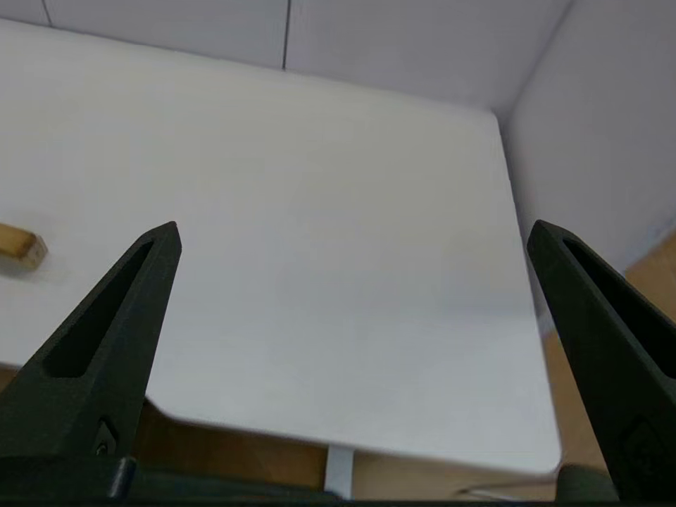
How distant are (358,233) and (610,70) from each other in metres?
0.342

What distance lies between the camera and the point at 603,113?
21.03 inches

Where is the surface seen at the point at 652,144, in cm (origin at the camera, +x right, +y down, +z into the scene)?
(29.9, -10.4, 45.0)

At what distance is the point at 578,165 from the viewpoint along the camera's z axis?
1.861 ft

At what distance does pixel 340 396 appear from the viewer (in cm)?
45.6

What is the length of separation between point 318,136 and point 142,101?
0.910 ft

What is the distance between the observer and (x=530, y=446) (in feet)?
1.507

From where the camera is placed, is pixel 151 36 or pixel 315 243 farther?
pixel 151 36

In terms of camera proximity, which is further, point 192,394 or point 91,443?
point 192,394

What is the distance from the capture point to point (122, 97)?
0.683 meters

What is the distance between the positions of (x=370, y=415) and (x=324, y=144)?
16.04 inches

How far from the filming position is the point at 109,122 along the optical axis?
25.33 inches

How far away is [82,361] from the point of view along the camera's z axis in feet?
0.275

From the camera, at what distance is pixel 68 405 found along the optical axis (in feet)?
0.224

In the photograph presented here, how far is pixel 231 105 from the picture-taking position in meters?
0.711

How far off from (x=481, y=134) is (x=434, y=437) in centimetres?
51.6

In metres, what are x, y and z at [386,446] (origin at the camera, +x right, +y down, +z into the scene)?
(0.046, 0.185, 0.435)

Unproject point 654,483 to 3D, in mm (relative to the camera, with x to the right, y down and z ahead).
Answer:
(54, 39, 80)

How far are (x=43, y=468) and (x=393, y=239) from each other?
21.75 inches

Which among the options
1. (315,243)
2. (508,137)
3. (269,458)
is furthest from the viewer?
(269,458)

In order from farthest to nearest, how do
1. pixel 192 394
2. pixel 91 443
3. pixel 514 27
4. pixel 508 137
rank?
pixel 508 137 > pixel 514 27 > pixel 192 394 > pixel 91 443

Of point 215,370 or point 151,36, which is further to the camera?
point 151,36

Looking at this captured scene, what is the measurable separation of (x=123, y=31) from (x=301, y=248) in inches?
20.65
